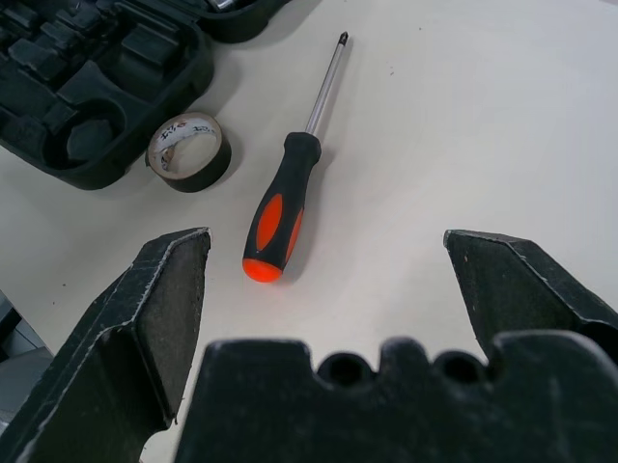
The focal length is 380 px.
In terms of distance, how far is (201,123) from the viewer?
245 millimetres

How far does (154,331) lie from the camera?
0.063 m

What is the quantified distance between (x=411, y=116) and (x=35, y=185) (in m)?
0.254

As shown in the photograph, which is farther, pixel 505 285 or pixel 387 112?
pixel 387 112

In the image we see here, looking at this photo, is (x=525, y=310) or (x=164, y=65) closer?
(x=525, y=310)

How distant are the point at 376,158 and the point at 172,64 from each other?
0.167 meters

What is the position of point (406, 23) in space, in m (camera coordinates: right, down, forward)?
(0.067, -0.136, 0.251)

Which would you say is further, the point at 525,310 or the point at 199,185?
the point at 199,185

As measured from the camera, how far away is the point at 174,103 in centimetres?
25.0

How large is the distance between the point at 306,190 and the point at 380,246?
5.4cm

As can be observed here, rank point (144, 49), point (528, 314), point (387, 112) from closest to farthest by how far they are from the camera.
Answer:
1. point (528, 314)
2. point (387, 112)
3. point (144, 49)

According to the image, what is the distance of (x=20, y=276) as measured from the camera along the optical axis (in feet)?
0.787

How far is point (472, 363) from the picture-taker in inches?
2.10

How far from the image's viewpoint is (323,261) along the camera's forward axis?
204mm

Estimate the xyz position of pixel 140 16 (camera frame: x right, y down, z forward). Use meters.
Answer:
(-0.121, -0.157, 0.282)

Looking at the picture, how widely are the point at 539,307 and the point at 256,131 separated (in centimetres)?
20.7

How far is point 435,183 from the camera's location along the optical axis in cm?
20.7

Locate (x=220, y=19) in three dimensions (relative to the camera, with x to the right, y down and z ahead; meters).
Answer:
(-0.057, -0.143, 0.261)

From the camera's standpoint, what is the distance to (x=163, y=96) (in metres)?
0.244

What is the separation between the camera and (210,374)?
0.162ft

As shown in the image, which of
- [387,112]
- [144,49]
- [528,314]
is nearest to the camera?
[528,314]

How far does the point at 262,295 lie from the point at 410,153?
0.375 feet

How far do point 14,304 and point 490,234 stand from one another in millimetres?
270
